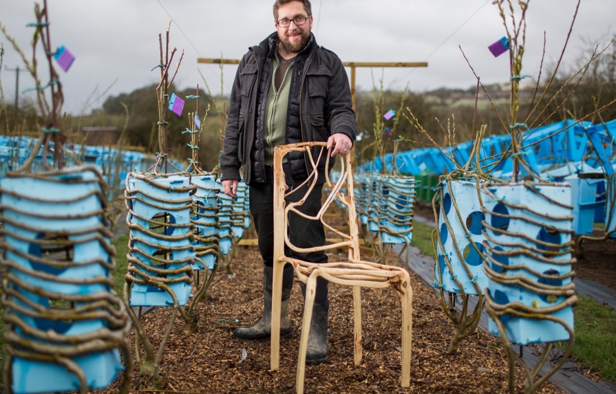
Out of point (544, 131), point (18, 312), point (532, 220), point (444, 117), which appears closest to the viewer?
point (18, 312)

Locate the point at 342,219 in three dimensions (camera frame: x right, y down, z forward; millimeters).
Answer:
(571, 375, 7929)

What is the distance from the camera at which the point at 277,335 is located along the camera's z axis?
2.23 m

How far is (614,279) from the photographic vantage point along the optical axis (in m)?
4.19

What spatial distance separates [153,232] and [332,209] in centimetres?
660

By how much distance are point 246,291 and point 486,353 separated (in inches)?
80.0

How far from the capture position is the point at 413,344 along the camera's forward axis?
2.60m

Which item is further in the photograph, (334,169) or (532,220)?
(334,169)

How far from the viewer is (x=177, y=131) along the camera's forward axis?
18.4m

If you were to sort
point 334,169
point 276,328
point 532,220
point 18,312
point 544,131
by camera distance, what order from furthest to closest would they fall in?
point 334,169
point 544,131
point 276,328
point 532,220
point 18,312

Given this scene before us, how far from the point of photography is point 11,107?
281 inches

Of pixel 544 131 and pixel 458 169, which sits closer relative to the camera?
pixel 458 169

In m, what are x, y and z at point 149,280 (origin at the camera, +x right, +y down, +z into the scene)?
(-0.67, 0.35, 2.01)

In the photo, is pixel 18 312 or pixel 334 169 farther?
pixel 334 169

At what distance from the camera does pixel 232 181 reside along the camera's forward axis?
2.60 metres

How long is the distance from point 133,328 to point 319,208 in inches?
57.3

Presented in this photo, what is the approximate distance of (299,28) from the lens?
2.45 m

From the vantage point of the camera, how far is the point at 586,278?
4257 mm

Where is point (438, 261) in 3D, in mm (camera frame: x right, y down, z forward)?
(666, 331, 2450)

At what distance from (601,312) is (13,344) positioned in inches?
136

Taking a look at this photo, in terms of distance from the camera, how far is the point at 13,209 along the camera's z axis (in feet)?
4.09

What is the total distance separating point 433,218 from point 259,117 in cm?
818

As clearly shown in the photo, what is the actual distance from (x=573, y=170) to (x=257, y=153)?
4.53 m
